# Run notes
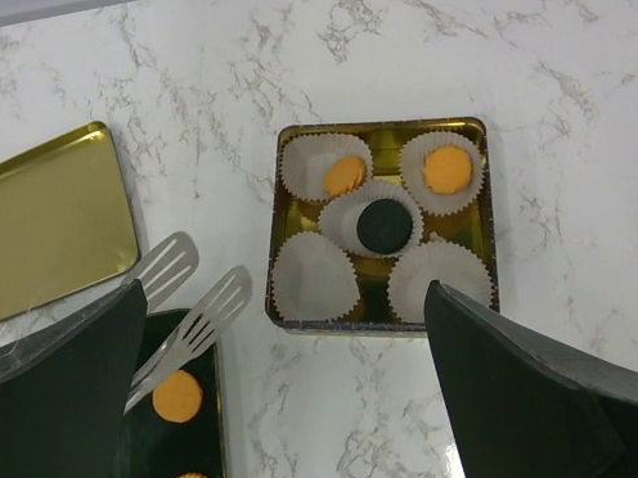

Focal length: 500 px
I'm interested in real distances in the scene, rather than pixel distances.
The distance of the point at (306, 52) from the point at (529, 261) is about 11.8in.
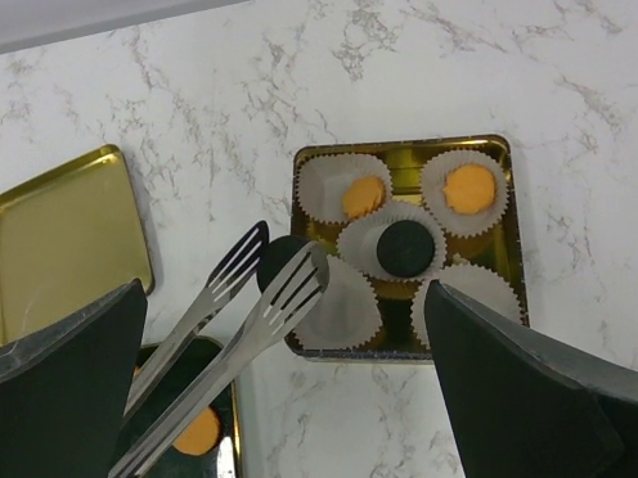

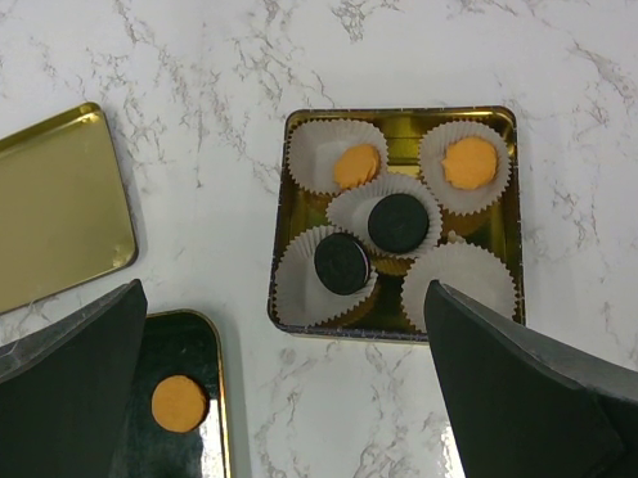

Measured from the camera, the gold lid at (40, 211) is 18.1in away.
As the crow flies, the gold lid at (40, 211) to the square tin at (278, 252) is 10.0in.
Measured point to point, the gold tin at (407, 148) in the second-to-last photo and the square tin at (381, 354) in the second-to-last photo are 6.7in apart.
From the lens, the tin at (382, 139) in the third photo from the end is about 17.3in away.
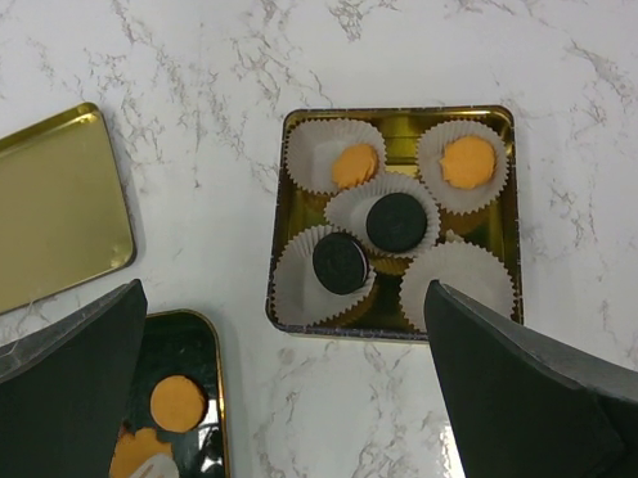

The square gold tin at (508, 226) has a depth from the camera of 14.3in.
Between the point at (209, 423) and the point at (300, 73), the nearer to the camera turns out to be the point at (209, 423).
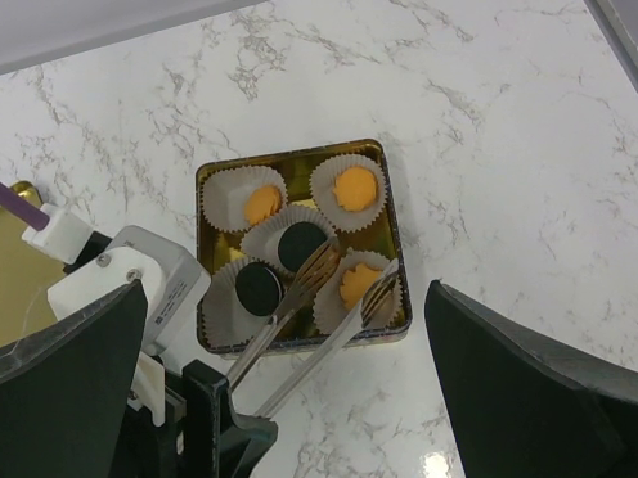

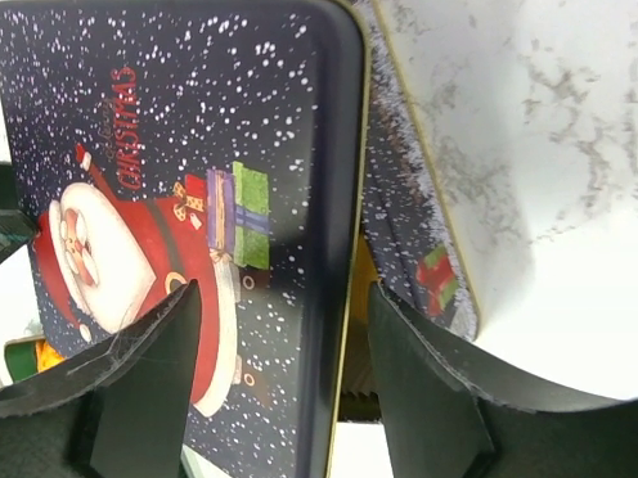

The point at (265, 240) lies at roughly 5.7in from the camera.
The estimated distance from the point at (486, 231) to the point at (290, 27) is 4.1in.
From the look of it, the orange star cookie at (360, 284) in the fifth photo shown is 16.8in from the camera.
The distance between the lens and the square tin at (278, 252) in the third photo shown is 14.5in.
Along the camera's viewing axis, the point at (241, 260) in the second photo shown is 11.9in out.
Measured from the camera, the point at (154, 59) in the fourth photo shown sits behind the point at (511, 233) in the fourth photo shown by 5.2in.
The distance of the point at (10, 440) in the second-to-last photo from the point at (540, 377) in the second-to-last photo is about 3.4in.
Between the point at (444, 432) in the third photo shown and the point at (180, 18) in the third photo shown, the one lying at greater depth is the point at (180, 18) in the third photo shown.
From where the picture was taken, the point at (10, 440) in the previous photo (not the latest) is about 3.0in away.
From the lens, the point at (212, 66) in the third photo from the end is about 18.9in away.
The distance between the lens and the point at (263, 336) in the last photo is 6.1in.
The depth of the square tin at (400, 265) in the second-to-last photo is 16.2in.
